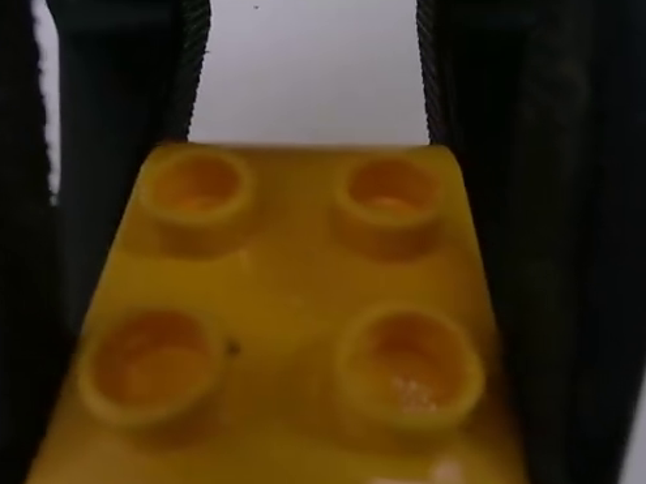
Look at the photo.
Compute the depth of the surface at (589,124) in camera coordinates. (in centimetres) Number only. 3.1
Compute the depth of the surface at (444,3) in camera coordinates. (in centimetres) Number only. 7.4
Compute the depth of the surface at (158,129) in camera coordinates. (in centimetres) Number only. 6.2
Compute the depth of the surface at (48,196) in camera coordinates. (in centimetres) Number only. 3.7
Compute the depth of the surface at (339,97) in camera coordinates. (in centimetres) Number only. 20.2
Compute the depth of the surface at (64,25) in camera coordinates. (in centimetres) Number only. 7.2
How far apart, point to point, are the surface at (339,97) and the surface at (270,67)? (in centimetres) Number only. 3.9
For this image, is the surface at (270,67) less than 10 cm away from the camera? Yes or no? no
